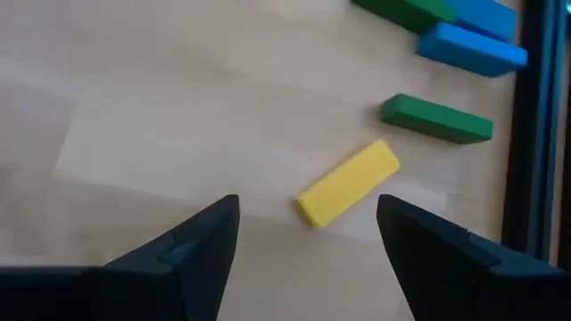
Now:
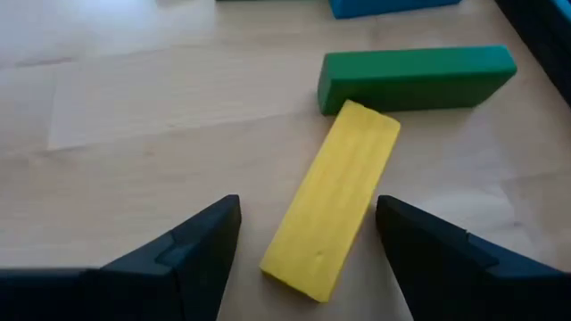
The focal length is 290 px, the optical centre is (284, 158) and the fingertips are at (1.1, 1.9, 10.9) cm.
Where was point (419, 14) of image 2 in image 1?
[466, 73]
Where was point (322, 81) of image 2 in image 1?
[387, 105]
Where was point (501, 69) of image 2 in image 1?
[484, 134]
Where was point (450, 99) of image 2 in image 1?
[450, 137]
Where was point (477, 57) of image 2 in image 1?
[476, 123]
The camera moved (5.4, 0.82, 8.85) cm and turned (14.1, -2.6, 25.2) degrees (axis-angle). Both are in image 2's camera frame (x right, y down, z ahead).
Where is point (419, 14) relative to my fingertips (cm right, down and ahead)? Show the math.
Match in image 1: (466, 73)
Lens distortion: small
Without the rotation = (466, 73) rotated by (-14.1, 2.6, -25.2) degrees = (434, 75)
Shift in y = 75 - 14 = 61 px
Pixels from centre = 75 - 158 = -83 px
Depth = (focal length * move down - pixels from centre * move ahead) / shift = (290 * 0.82 - (-83) * 8.85) / 61 = (237.8 - (-734.55)) / 61 = 972.35 / 61 = 15.9 cm
Right of the camera ≈ 7.6 cm
Down from the camera ≈ -8.0 cm
Offset = (right, down, depth) - fingertips = (7.6, -8.0, 15.9) - (1.1, 1.9, 10.9) = (6.5, -9.9, 5.0) cm
Would closing now pinch that exact spot? no
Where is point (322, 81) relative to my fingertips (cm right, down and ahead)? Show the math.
Match in image 1: (387, 105)
Lens distortion: small
Without the rotation = (387, 105) rotated by (-14.1, 2.6, -25.2) degrees = (381, 134)
Shift in x = 381 - 322 = 59 px
Pixels from centre = 381 - 284 = 97 px
Depth = (focal length * move right - pixels from centre * move ahead) / shift = (290 * 5.4 - 97 * 8.85) / 59 = (1566 - 858.45) / 59 = 707.55 / 59 = 12.0 cm
Right of the camera = (x - centre x) * depth / focal length = (322 - 284) * 12.0 / 290 = 1.6 cm
Down from the camera = (y - centre y) * depth / focal length = (81 - 158) * 12.0 / 290 = -3.2 cm
Offset = (right, down, depth) - fingertips = (1.6, -3.2, 12.0) - (1.1, 1.9, 10.9) = (0.5, -5.1, 1.1) cm
Would closing now pinch that exact spot? no
